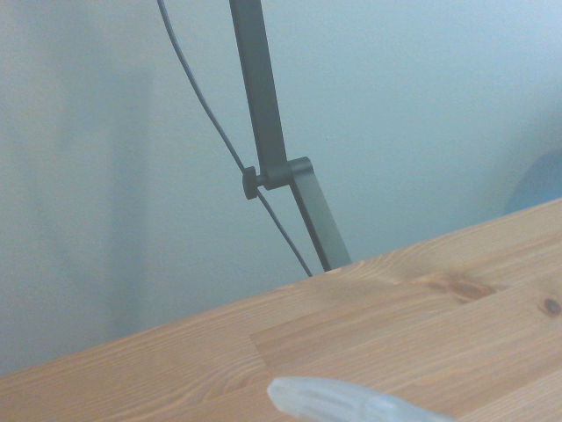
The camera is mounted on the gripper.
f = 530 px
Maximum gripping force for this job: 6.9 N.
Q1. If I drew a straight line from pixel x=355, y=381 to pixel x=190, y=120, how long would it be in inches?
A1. Approx. 17.2 inches

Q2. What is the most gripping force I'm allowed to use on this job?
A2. The maximum gripping force is 6.9 N.

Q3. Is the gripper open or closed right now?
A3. It can't be told from this photo, because a pair of gripper fingers isn't clearly in view.

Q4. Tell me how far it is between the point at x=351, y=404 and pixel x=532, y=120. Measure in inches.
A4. Approx. 31.5 inches

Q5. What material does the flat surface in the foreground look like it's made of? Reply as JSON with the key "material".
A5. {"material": "wood"}

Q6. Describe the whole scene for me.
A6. A light brown wooden surface with visible grain and knots slopes across the lower part of the view, with a pale, translucent rounded object at the bottom edge. Behind it, a dark jointed arm with a knob and a thin cable stand in front of a plain pale wall. Part of a blue shape shows at the right edge.

